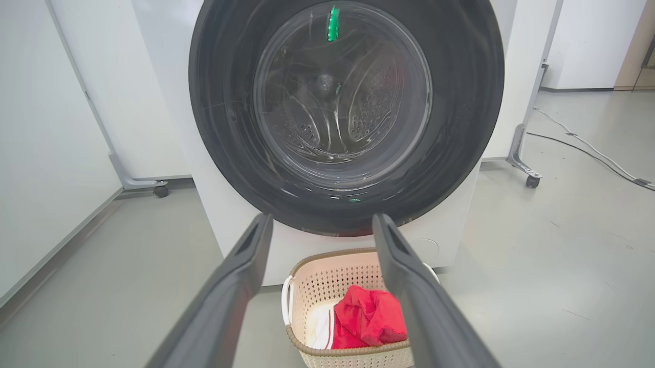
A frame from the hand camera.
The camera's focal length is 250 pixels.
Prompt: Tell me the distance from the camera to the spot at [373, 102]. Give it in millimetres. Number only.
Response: 465

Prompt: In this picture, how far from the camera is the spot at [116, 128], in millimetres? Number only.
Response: 1069

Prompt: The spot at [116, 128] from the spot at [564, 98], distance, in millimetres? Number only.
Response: 3527

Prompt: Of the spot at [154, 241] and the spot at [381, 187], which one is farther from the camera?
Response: spot at [154, 241]

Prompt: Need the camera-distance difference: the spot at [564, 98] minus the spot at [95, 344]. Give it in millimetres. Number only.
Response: 1820

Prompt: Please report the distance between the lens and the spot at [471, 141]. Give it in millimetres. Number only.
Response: 392

